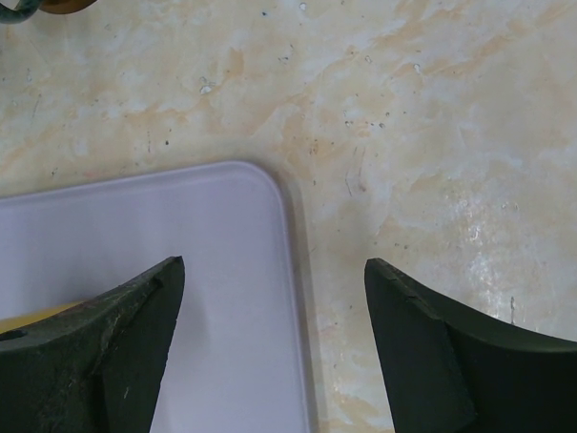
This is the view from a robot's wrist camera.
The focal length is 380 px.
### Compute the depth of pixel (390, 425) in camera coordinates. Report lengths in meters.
0.228 m

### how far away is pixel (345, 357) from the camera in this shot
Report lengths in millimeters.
234 mm

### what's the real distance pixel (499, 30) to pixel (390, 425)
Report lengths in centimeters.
24.3 cm

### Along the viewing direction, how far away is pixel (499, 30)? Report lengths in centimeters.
21.5 cm

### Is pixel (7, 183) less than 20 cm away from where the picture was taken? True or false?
false

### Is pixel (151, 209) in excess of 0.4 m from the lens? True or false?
false

